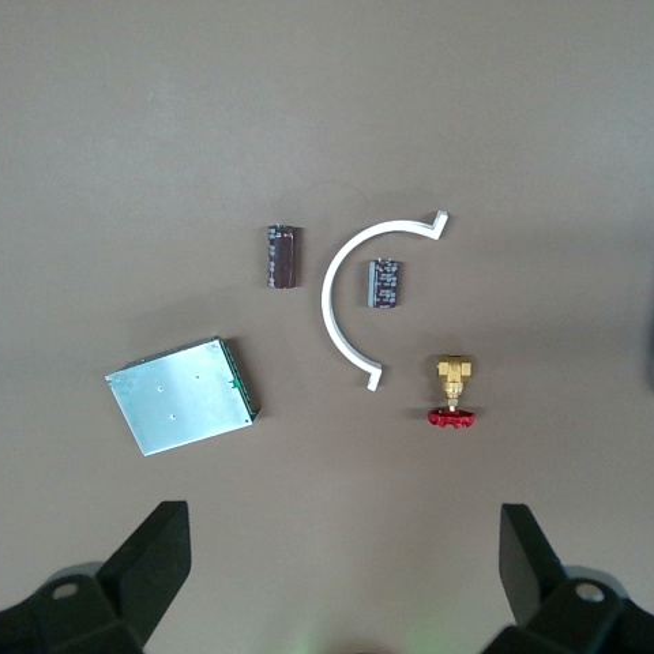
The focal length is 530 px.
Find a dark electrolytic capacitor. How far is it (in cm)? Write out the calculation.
Pixel: (281, 235)
Edges: (282, 225), (282, 288)
Span in the image = 288 − 225 = 63 px
Actual span ≈ 6.2 cm
Depth = focal length × actual span ÷ span in the image = 530 × 6.2 ÷ 63 = 52.2 cm
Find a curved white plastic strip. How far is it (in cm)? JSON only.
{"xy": [425, 230], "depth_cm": 52.0}
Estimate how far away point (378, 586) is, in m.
0.653
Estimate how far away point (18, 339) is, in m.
0.577
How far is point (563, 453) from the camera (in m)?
0.603
